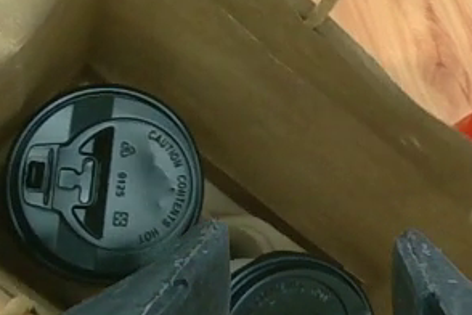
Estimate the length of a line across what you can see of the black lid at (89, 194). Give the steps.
Real size ≈ 7.9 cm
Endpoints: (32, 252), (171, 112)
Size in pixels = √((171 − 32)² + (252 − 112)²) = 197 px
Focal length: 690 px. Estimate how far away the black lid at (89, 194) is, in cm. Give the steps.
Depth = focal length × real size ÷ size in pixels = 690 × 7.9 ÷ 197 = 27.7 cm
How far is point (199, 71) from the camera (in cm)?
27.8
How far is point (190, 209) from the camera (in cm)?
29.6
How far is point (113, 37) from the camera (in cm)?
28.4
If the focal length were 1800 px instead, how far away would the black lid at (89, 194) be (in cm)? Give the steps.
Depth = focal length × real size ÷ size in pixels = 1800 × 7.9 ÷ 197 = 72.2 cm
